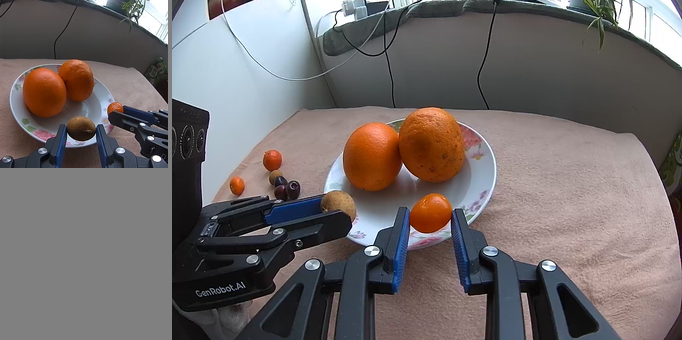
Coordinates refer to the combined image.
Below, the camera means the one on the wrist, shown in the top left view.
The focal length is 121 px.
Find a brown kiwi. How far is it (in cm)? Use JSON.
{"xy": [81, 128], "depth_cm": 11.3}
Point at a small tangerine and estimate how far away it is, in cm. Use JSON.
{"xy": [115, 107], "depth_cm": 16.6}
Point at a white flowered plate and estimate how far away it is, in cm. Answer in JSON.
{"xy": [16, 92], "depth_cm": 16.8}
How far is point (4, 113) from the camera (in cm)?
16.5
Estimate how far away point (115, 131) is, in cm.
21.0
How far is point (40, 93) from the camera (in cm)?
14.6
